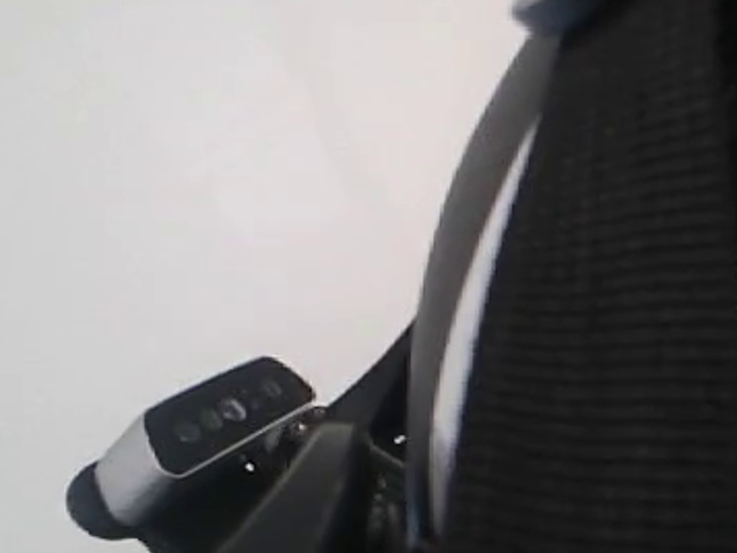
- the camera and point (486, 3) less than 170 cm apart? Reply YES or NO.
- YES
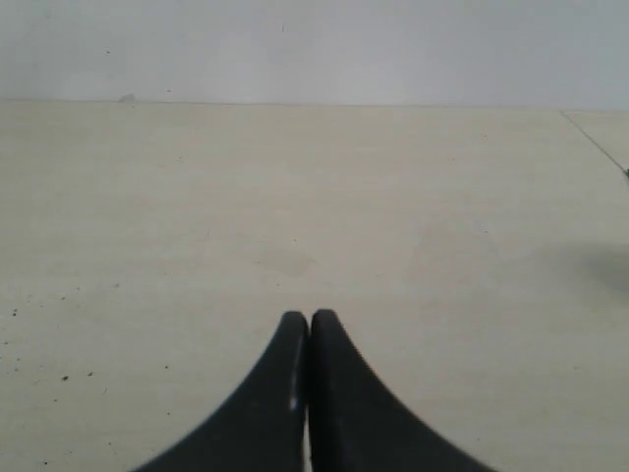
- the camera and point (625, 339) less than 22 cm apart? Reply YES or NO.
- NO
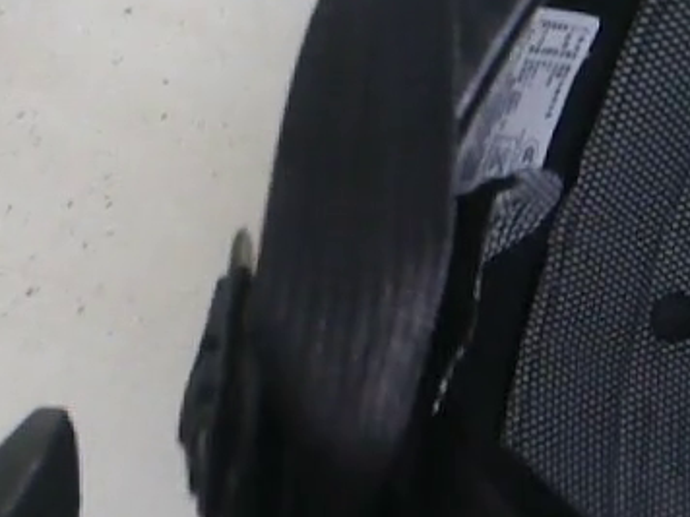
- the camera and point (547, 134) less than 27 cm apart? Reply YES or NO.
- YES
